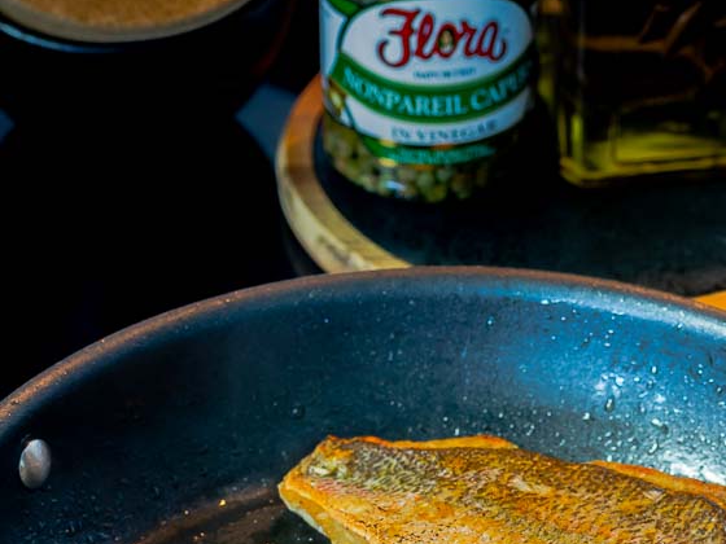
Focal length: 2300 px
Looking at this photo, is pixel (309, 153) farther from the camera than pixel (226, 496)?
Yes.
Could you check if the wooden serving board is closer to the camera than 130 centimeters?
Yes.
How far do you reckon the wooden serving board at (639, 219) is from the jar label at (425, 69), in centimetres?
10.0
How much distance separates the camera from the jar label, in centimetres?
76.3
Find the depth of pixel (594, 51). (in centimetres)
78.6
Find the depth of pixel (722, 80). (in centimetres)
79.7
